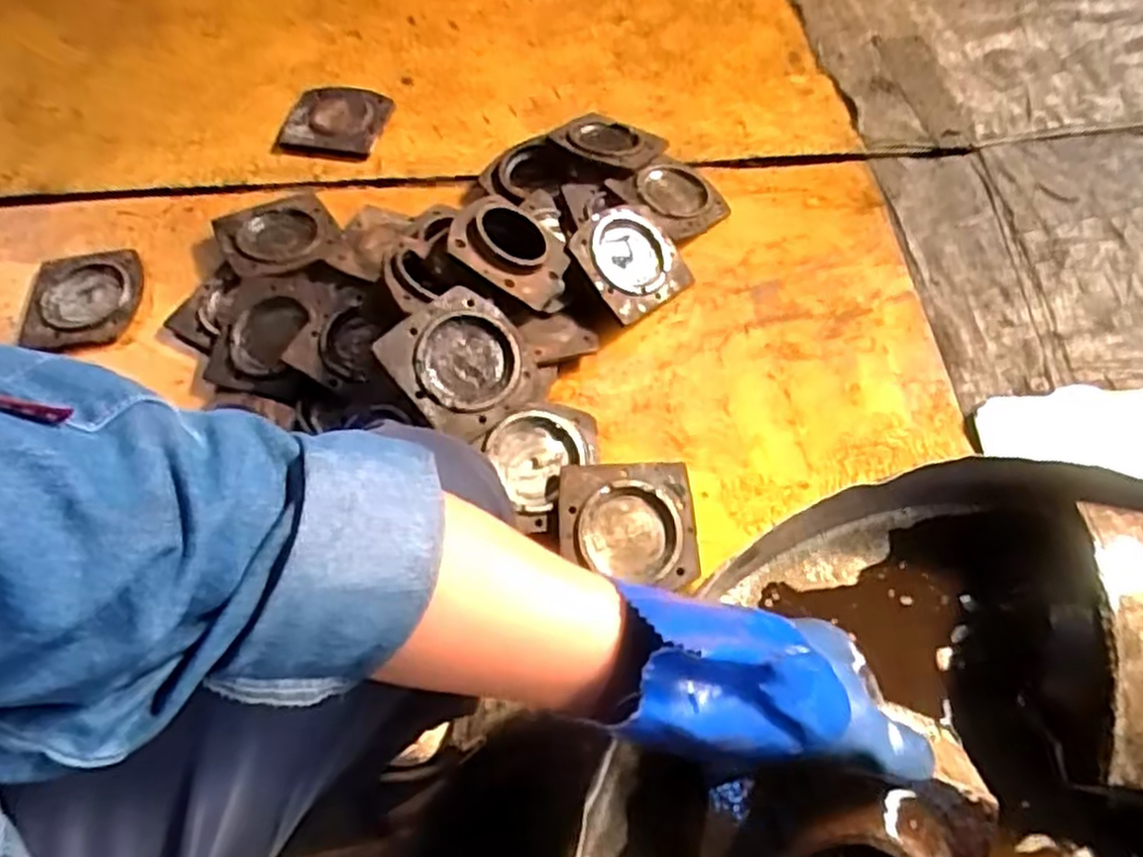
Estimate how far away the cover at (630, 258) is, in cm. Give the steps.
Edges: (593, 214), (657, 308)
Real size ≈ 15.0 cm
Size in pixels = sqrt((657 - 593)^2 + (308 - 214)^2) = 114 px
Focal length ≈ 770 px
Depth = focal length * real size / size in pixels = 770 * 15.0 / 114 = 101.3 cm
